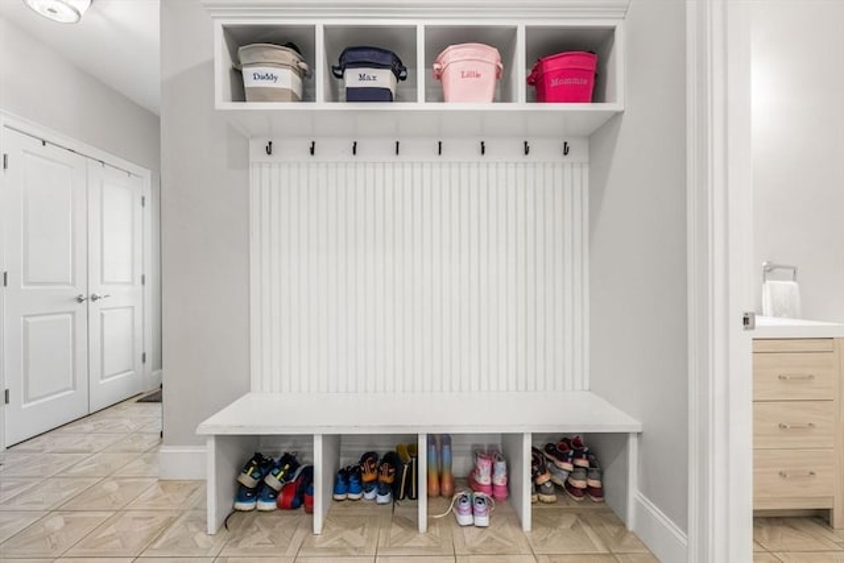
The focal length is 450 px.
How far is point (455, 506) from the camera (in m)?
1.812
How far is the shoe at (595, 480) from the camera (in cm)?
198.7
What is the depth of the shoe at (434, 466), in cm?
202.2
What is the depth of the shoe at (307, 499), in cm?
188.8
